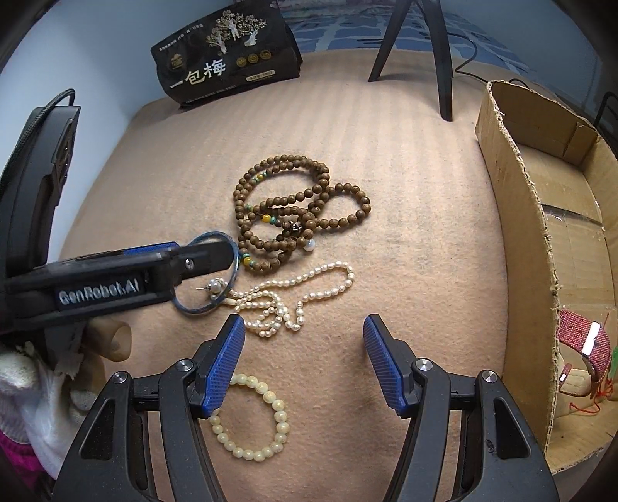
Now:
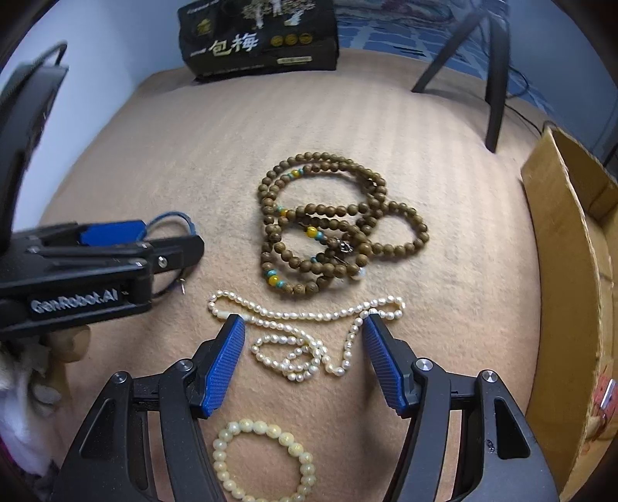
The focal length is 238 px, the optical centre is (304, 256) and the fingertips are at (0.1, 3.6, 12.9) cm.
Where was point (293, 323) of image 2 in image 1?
[262, 292]
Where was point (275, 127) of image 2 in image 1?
[248, 140]
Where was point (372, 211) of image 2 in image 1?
[319, 194]
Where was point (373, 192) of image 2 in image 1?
[319, 179]
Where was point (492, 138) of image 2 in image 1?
[446, 107]
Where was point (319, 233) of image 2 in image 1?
[272, 218]
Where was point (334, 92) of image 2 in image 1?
[297, 98]
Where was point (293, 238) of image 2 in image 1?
[261, 227]
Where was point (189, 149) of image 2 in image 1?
[182, 171]
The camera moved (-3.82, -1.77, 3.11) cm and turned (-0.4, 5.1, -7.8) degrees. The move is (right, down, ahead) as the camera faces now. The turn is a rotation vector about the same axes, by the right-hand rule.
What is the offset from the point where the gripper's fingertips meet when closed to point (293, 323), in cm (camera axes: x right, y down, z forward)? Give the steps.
In image 1: (262, 292)
Lens distortion: small
Corrected for the turn = (262, 292) rotated by (0.4, -5.1, 7.8) degrees = (235, 283)
Disparity in x = 235 - 293 = -58 px
Pixels from centre = 235 - 304 = -69 px
Depth = (focal length · move right - pixels from centre · move ahead) / disparity = (238 · (-3.82) - (-69) · 3.11) / (-58) = (-909.16 - (-214.59)) / (-58) = -694.57 / (-58) = 12.0 cm
Right of the camera = (x - centre x) · depth / focal length = (293 - 304) · 12.0 / 238 = -0.6 cm
Down from the camera = (y - centre y) · depth / focal length = (323 - 256) · 12.0 / 238 = 3.4 cm
Offset = (right, down, depth) - fingertips = (-0.6, 3.4, 12.0) - (0.1, 3.6, 12.9) = (-0.7, -0.2, -0.9) cm
If I closed now, would that point be between the fingertips? yes
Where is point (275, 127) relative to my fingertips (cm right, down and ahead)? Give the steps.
In image 1: (248, 140)
Lens distortion: too large to triangulate
Depth ≈ 19.4 cm
Right of the camera ≈ -2.6 cm
Down from the camera ≈ -11.8 cm
Offset = (right, down, depth) - fingertips = (-2.6, -11.8, 19.4) - (0.1, 3.6, 12.9) = (-2.7, -15.4, 6.5) cm
If I closed now, would that point be between the fingertips? no
